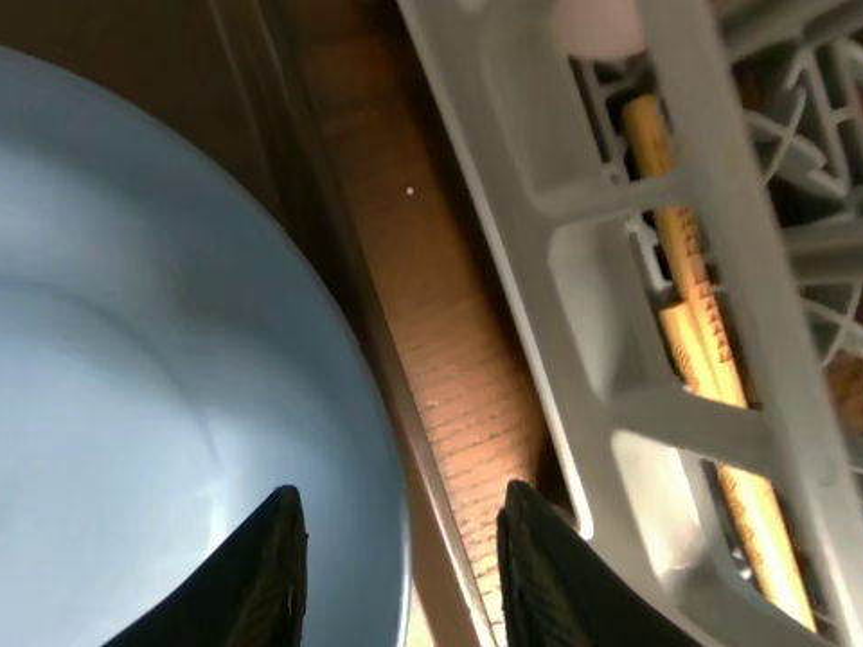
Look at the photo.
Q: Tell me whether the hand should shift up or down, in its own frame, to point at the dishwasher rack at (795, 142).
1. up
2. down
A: 1.
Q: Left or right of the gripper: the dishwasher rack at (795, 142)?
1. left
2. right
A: 2.
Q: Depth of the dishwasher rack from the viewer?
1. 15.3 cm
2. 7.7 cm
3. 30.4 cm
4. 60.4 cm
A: 1.
